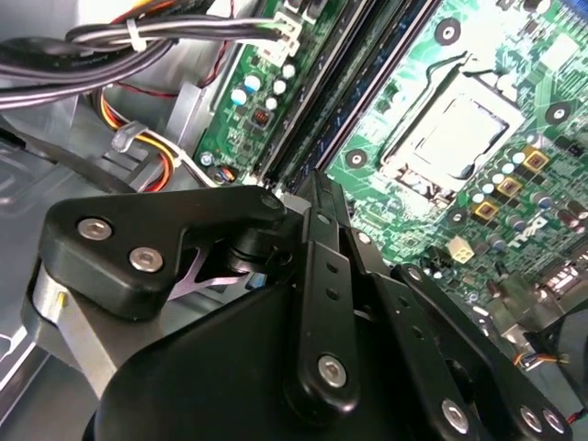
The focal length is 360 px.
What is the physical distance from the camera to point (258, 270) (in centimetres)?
11.1

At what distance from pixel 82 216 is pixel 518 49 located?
0.20 meters

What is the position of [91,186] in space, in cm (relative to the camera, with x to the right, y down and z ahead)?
(-8.3, -1.3, 14.9)

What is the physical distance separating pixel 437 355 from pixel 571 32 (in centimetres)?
17.4

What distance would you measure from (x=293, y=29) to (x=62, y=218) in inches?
4.77

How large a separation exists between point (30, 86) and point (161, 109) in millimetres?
88

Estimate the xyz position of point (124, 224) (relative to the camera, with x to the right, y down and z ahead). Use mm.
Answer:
(-36, 1, 78)

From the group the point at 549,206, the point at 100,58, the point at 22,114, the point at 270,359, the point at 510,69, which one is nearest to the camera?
the point at 270,359

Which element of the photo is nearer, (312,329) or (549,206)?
(312,329)

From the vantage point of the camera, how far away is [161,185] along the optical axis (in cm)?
18.9

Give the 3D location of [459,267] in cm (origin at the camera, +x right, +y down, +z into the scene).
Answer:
(11.3, 3.3, 24.5)

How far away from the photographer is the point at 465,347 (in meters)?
0.10

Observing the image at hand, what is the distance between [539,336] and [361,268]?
189mm

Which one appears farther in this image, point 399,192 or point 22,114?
point 399,192

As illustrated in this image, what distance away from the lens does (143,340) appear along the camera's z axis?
7.0 cm

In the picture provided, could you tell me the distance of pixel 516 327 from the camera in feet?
0.77

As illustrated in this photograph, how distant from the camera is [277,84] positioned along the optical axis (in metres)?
0.17

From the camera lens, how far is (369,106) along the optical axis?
0.615 feet

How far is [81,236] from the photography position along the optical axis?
0.229 ft

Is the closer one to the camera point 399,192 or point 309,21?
point 309,21

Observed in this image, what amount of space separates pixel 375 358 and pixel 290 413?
0.090 ft

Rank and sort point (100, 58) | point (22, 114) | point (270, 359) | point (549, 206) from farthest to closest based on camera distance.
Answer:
point (549, 206)
point (22, 114)
point (100, 58)
point (270, 359)

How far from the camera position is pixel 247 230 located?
10.6 centimetres
